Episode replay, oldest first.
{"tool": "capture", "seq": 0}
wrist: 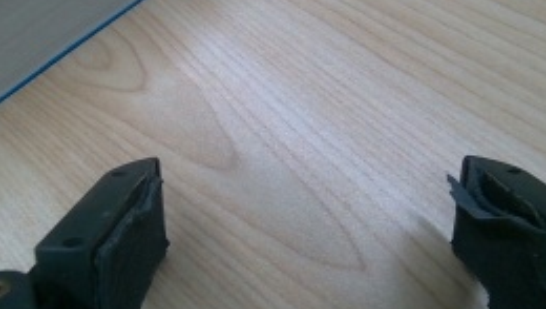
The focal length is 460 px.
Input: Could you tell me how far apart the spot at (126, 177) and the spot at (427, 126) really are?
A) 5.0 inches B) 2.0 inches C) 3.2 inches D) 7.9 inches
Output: C
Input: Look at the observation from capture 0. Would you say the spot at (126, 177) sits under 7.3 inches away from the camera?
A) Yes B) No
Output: A
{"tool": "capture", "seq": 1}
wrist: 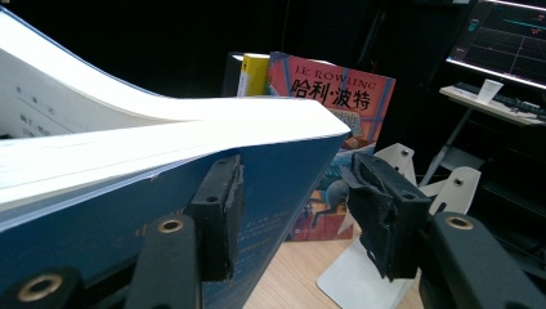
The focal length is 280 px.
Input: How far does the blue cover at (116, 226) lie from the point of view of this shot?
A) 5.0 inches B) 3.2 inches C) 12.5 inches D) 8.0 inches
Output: B
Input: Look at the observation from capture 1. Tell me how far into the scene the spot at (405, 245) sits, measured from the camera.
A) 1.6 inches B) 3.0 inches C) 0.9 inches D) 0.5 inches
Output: B
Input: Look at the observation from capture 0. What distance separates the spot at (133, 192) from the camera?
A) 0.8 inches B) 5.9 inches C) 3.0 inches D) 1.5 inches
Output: C
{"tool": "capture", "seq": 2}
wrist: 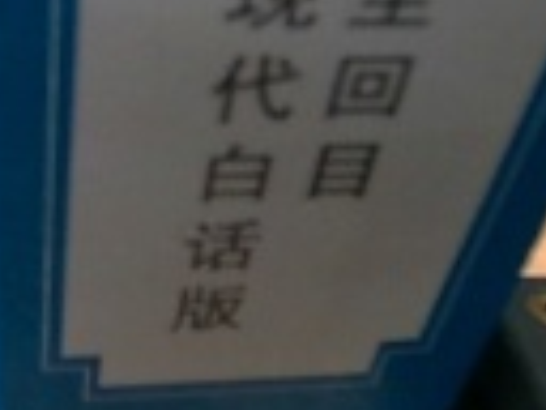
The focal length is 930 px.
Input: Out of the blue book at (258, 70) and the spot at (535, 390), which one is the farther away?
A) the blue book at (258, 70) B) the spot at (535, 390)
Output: B
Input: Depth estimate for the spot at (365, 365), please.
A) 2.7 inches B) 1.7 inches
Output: A
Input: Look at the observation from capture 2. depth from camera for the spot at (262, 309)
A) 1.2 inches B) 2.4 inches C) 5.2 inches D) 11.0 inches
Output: B
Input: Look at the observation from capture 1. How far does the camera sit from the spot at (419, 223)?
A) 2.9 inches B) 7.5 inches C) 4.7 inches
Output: A
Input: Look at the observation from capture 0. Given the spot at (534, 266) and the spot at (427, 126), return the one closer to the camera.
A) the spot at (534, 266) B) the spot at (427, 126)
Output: A
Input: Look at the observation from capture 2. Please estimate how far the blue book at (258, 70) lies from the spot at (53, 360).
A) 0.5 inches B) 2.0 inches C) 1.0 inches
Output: C
